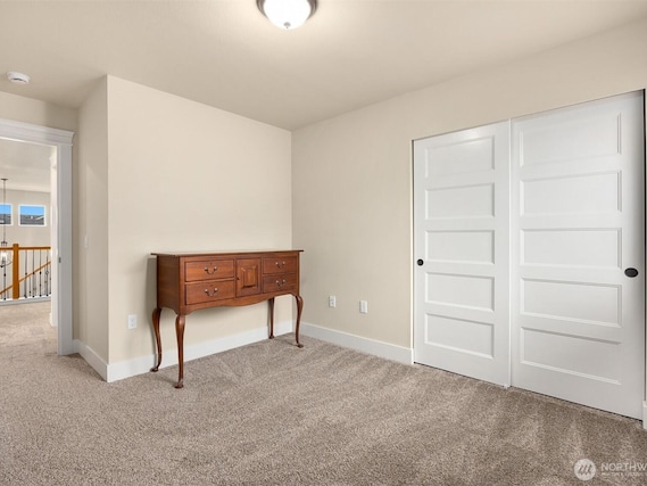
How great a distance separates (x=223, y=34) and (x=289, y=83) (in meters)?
0.79

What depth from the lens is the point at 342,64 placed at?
2.56 metres

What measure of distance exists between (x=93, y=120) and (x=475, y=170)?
3.21 meters

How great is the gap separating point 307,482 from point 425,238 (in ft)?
6.84

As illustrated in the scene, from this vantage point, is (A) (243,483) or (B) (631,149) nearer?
(A) (243,483)

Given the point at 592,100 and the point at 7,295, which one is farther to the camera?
the point at 7,295

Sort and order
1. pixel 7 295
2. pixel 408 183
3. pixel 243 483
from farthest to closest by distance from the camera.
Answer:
pixel 7 295 → pixel 408 183 → pixel 243 483

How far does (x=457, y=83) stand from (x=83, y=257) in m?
3.62

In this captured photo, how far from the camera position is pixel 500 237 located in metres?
2.62

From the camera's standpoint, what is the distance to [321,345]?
359 cm

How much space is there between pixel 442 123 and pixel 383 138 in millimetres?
569

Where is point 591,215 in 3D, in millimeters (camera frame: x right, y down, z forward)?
(1720, -175, 2261)

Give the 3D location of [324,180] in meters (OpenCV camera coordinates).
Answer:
(0.01, -0.68, 3.77)

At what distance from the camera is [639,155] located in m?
2.11

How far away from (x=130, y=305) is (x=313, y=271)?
1.85 m

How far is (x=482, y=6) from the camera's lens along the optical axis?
6.35ft

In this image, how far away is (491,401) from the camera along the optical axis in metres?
2.38

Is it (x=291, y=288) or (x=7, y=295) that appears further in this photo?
(x=7, y=295)

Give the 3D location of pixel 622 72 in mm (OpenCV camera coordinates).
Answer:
(1812, -1035, 2143)

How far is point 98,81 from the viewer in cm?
275

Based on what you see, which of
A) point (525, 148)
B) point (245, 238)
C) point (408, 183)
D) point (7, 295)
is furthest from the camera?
point (7, 295)

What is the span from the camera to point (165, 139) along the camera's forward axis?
2.98m

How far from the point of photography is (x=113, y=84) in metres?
2.66
